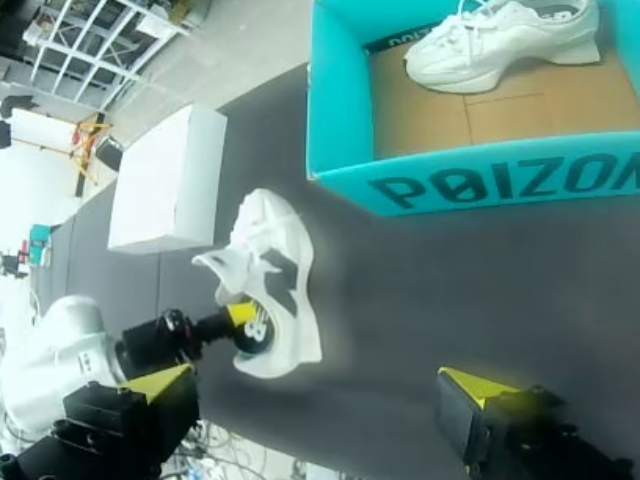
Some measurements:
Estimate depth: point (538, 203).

32.2 centimetres

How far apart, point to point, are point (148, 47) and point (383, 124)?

425.5 centimetres

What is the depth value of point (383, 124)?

45.1 centimetres

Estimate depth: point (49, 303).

185.4 centimetres

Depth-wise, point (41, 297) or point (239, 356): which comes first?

point (239, 356)

